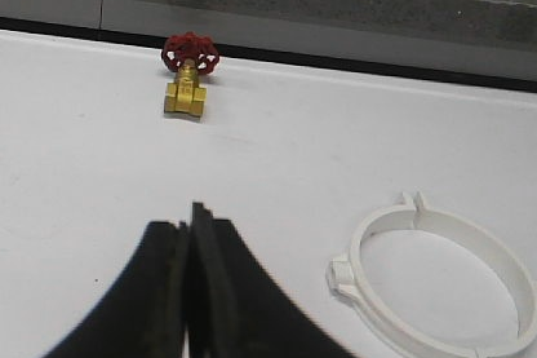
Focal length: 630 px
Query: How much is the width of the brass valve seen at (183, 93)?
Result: 3.1 centimeters.
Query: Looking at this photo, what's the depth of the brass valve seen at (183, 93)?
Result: 53.1 centimeters.
